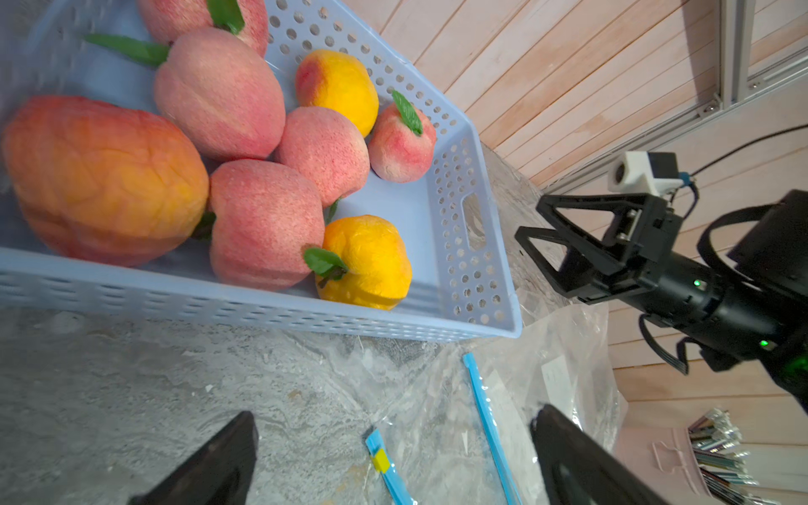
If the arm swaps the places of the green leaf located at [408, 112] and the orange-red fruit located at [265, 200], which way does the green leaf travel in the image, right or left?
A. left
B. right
A
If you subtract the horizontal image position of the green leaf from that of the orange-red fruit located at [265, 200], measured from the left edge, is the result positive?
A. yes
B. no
B
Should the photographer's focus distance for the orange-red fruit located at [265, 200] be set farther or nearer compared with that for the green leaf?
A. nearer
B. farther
A
